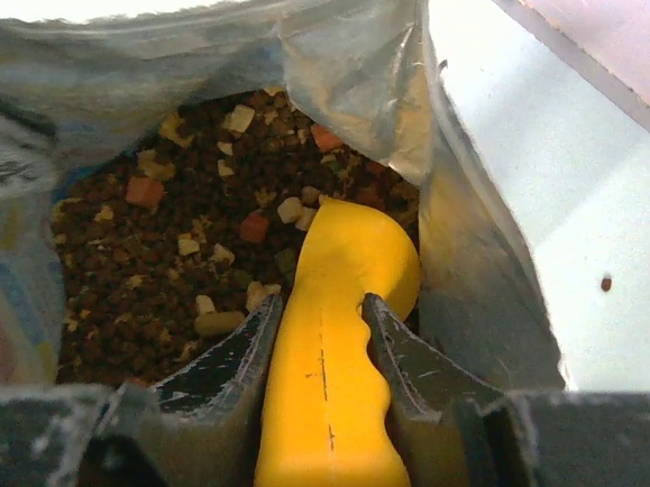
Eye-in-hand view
Comparing the surface at column 37, row 207 and the pet food at column 170, row 272, the more distant object is the pet food at column 170, row 272.
The surface at column 372, row 352 appears at a camera distance of ten centimetres.
The z-distance from the camera to the yellow scoop at column 350, row 258 is sixteen centimetres.
